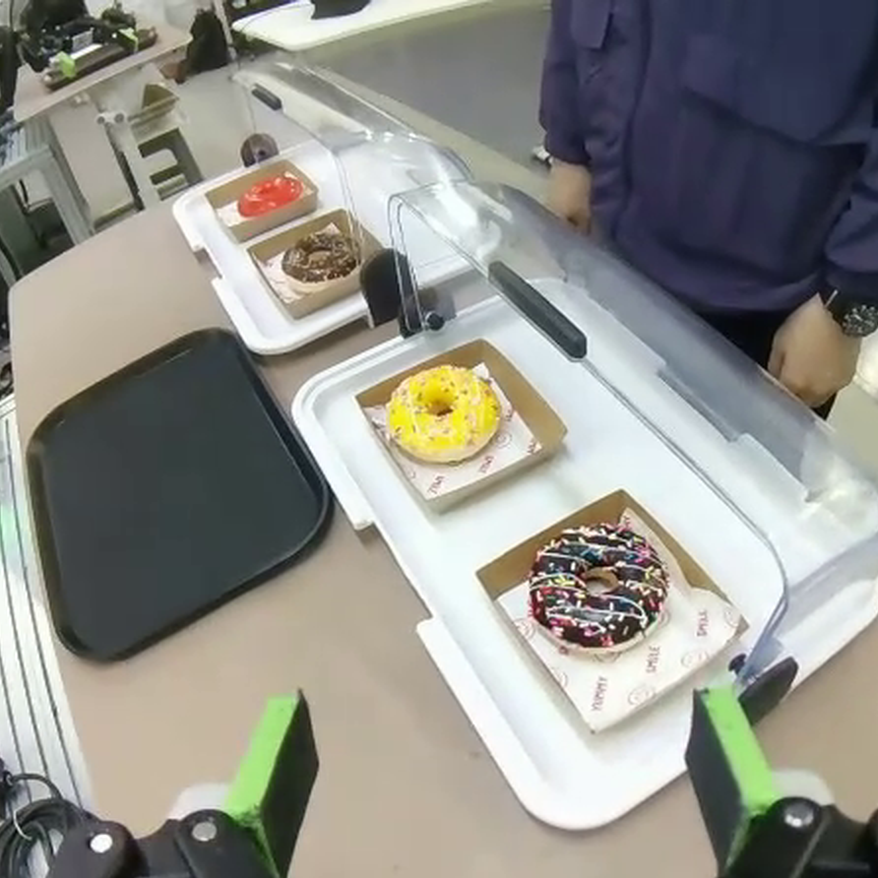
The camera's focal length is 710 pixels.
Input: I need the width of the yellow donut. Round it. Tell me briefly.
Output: For the yellow donut, the width is 4 inches.
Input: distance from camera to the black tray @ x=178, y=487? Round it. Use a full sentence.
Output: The camera is separated from the black tray @ x=178, y=487 by 24 inches.
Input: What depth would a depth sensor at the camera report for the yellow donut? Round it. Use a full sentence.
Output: As far as I can tell, the yellow donut is 24 inches from the camera.
